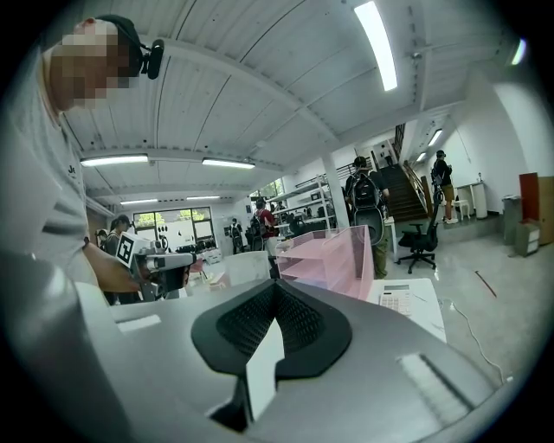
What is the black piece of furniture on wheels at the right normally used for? Sitting on
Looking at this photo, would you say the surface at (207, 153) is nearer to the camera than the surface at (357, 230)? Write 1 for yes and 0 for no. 0
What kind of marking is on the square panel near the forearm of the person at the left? It has a black-and-white blocky pattern, like a fiducial marker.
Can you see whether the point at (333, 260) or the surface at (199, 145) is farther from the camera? The surface at (199, 145) is deeper.
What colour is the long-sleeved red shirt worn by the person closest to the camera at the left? The shirt of the closest person at the left isn't red; it is light grey or white.
